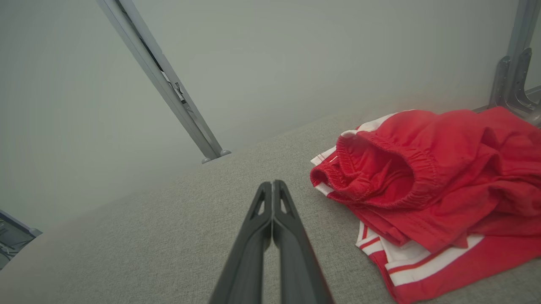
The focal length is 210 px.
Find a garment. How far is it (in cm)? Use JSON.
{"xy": [431, 185], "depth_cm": 15.0}
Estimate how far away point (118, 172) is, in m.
0.78
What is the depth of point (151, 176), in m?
0.81
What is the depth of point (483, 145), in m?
0.16
